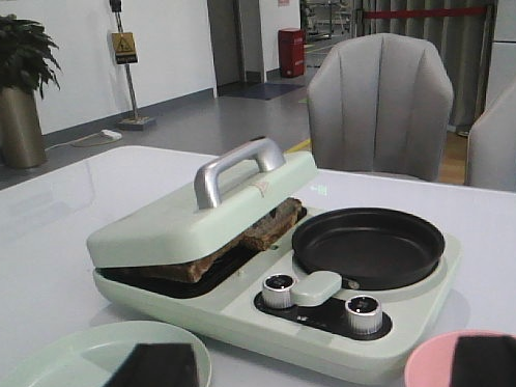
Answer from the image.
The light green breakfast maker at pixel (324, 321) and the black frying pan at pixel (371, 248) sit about 15.5 cm from each other.
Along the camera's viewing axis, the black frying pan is 57.7 cm out.
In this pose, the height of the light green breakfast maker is 16.6 cm.
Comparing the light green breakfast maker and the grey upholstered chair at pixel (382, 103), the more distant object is the grey upholstered chair.
